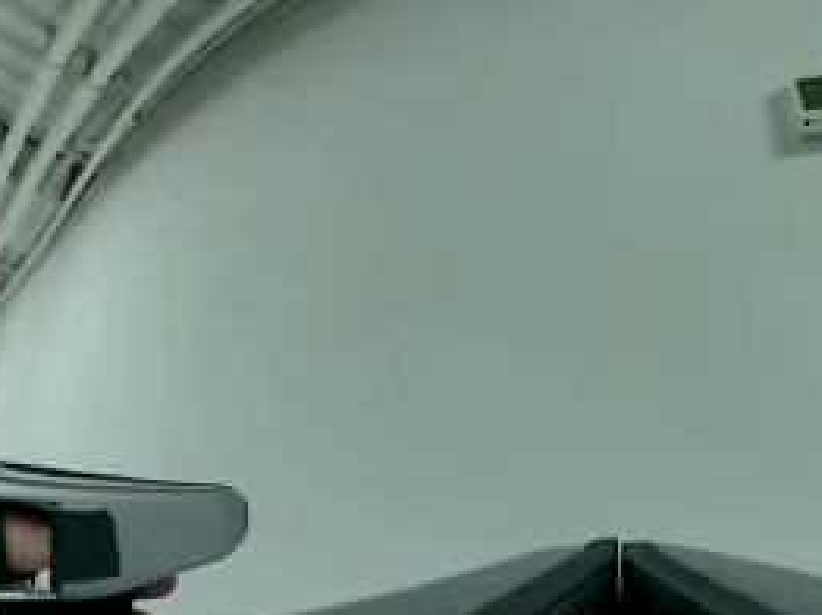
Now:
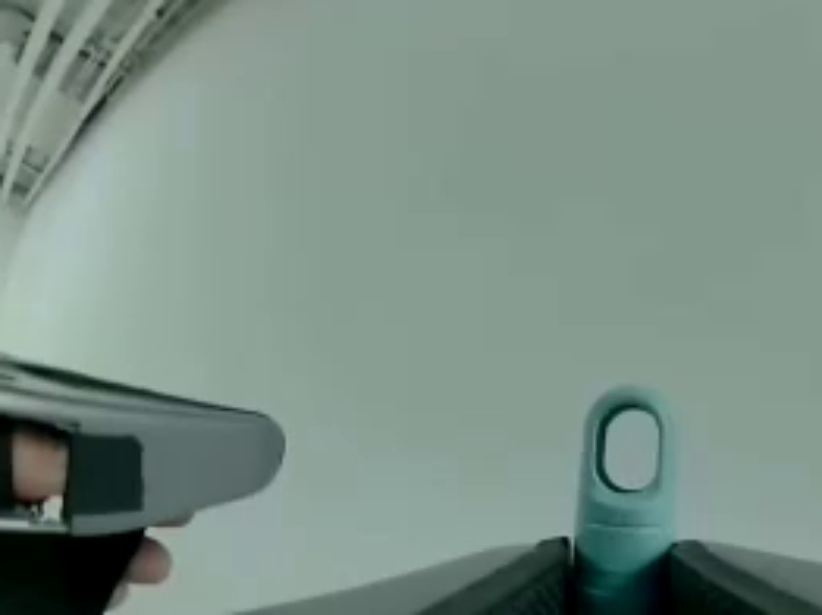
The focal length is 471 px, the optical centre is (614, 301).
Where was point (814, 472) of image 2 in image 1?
[735, 452]
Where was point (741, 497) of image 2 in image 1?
[698, 472]
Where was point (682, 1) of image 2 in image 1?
[623, 144]
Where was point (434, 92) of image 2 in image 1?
[451, 221]
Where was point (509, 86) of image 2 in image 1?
[510, 218]
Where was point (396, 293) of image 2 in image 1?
[459, 377]
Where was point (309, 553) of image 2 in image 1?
[425, 564]
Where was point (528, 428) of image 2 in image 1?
[568, 452]
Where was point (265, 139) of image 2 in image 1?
[301, 256]
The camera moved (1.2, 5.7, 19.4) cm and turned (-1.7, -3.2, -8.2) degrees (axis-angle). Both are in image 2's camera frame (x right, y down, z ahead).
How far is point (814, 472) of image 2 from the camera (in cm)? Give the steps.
Match in image 1: (735, 452)
Lens distortion: too large to triangulate
Estimated depth ≈ 22.9 cm
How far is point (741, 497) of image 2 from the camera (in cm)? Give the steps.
Match in image 1: (698, 472)
Lens distortion: too large to triangulate
Estimated depth ≈ 23.6 cm
